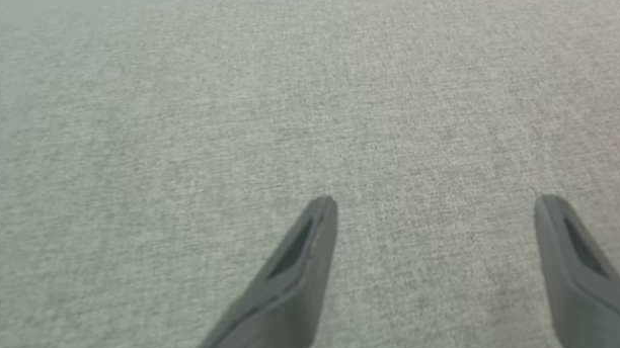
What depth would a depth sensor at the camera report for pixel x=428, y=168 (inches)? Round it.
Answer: 6
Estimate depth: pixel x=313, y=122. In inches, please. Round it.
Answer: 7
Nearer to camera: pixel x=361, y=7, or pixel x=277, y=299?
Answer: pixel x=277, y=299
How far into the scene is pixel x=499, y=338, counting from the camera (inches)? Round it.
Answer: 4
